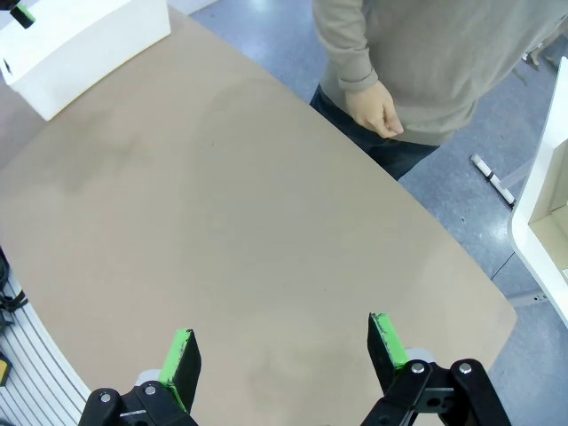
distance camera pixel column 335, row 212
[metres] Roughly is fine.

Depth: 0.50 metres.

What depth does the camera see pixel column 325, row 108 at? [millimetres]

That's 724 millimetres.

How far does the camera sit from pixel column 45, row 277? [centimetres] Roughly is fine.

About 43 centimetres.

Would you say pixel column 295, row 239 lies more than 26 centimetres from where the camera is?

Yes.

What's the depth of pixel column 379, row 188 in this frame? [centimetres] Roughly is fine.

It's roughly 52 centimetres from the lens.

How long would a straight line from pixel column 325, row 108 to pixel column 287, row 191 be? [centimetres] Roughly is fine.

It comes to 32 centimetres.

